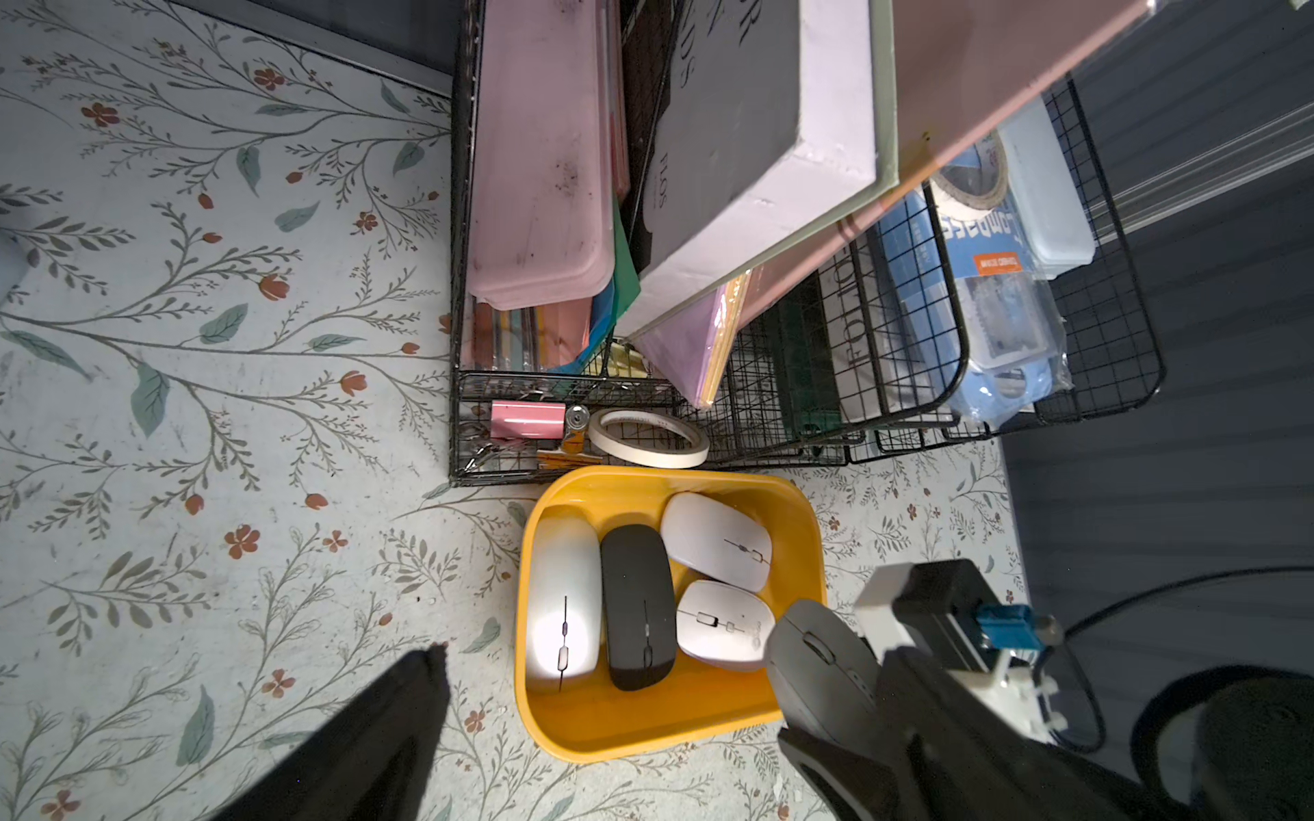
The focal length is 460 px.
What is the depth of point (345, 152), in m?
0.335
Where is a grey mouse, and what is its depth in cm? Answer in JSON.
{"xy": [823, 668], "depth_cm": 25.2}
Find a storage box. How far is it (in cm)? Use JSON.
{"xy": [590, 722], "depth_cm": 30.0}
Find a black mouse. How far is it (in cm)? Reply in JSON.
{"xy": [636, 568], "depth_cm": 34.6}
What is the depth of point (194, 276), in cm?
28.3
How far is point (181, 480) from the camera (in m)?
0.263
